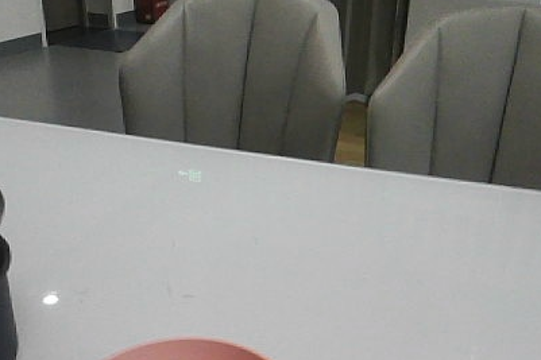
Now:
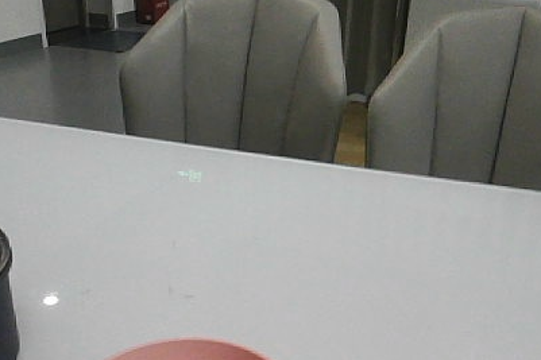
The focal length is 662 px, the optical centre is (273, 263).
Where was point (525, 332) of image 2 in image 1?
[525, 331]
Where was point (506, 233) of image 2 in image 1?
[506, 233]
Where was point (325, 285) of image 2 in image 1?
[325, 284]
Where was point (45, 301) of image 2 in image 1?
[44, 300]
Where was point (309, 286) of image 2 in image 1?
[309, 286]
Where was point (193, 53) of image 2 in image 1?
[193, 52]
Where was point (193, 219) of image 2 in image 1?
[192, 218]
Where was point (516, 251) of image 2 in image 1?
[515, 250]
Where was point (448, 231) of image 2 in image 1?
[448, 230]
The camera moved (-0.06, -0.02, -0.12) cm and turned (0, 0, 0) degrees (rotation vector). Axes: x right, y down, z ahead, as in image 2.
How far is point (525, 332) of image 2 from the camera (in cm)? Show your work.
Same point in image 1: (525, 331)
Lens distortion: small
Without the rotation = (525, 331) rotated by (0, 0, 0) degrees = (525, 331)
Disparity in y = 331 − 332 = -1 px, too small to triangulate
Depth ≈ 56.2 cm
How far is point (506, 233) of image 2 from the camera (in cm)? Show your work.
Same point in image 1: (506, 233)
Lens distortion: small
Without the rotation = (506, 233) rotated by (0, 0, 0) degrees = (506, 233)
Disparity in x = 506 − 506 = 0 px, too small to triangulate
Depth ≈ 72.3 cm
